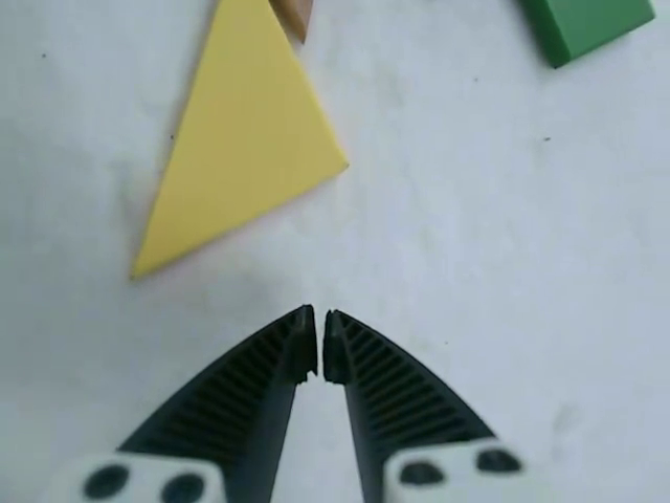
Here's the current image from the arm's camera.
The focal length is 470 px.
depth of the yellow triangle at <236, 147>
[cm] 14.9cm
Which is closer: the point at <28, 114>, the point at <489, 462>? the point at <489, 462>
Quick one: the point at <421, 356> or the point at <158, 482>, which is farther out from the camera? the point at <421, 356>
